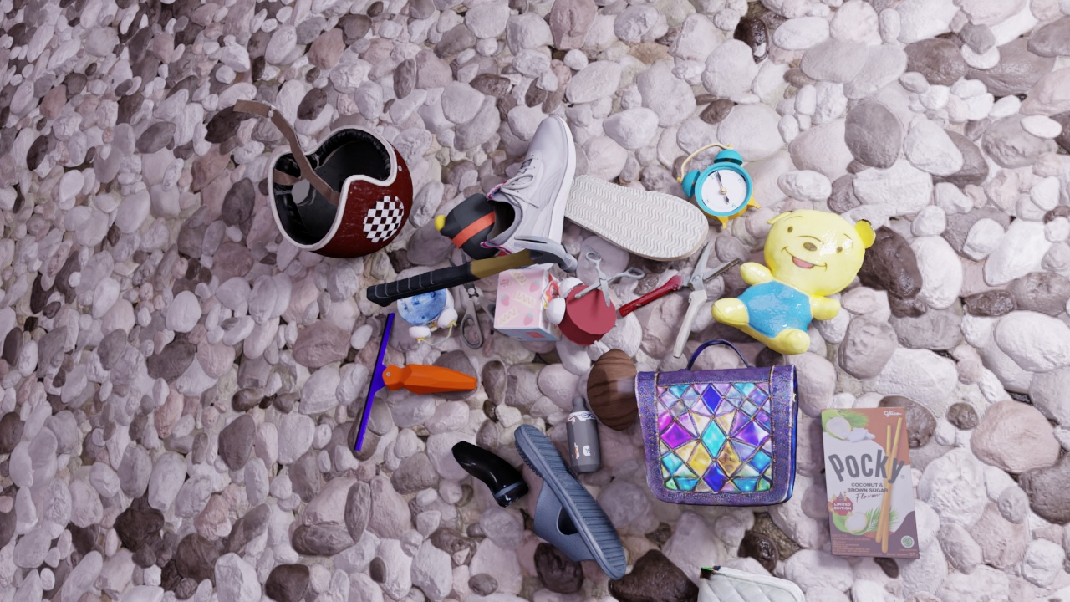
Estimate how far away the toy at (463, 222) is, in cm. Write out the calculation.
Edges: (460, 202), (493, 256)
Real span parallel to the image plane ≈ 10.5 cm
Span in the image = √((493 − 460)² + (256 − 202)²) = 63 px
Focal length ≈ 770 px
Distance = focal length × real span / span in the image = 770 × 10.5 / 63 = 128.3 cm
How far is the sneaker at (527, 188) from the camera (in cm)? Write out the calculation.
Edges: (560, 117), (561, 268)
Real span parallel to the image plane ≈ 24.2 cm
Span in the image = √((561 − 560)² + (268 − 117)²) = 151 px
Distance = focal length × real span / span in the image = 770 × 24.2 / 151 = 123.4 cm
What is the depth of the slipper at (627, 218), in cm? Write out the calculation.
Edges: (566, 203), (706, 238)
Real span parallel to the image plane ≈ 22.5 cm
Span in the image = √((706 − 566)² + (238 − 203)²) = 144 px
Distance = focal length × real span / span in the image = 770 × 22.5 / 144 = 120.3 cm
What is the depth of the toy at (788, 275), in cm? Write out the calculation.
Edges: (827, 211), (760, 342)
Real span parallel to the image plane ≈ 20.4 cm
Span in the image = √((827 − 760)² + (342 − 211)²) = 147 px
Distance = focal length × real span / span in the image = 770 × 20.4 / 147 = 106.9 cm
